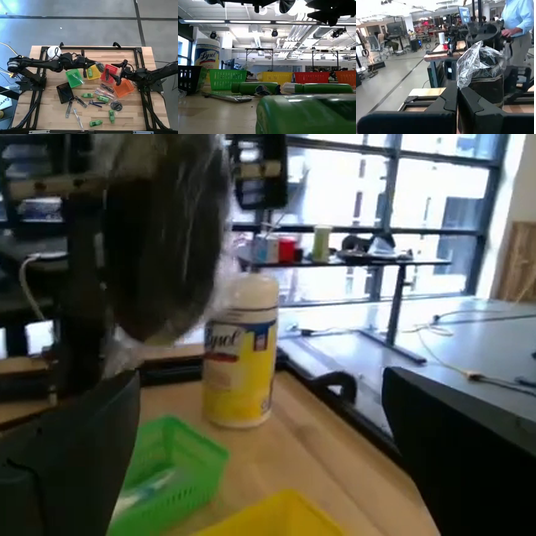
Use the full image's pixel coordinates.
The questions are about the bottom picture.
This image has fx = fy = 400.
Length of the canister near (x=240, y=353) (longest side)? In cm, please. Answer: 21.9 centimeters.
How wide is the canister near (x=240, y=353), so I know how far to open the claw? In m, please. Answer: 0.100 meters.
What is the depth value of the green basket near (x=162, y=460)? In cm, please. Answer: 49.4 centimeters.
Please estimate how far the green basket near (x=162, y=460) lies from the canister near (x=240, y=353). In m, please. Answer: 0.168 meters.
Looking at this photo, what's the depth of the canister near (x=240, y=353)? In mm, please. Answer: 542 millimeters.
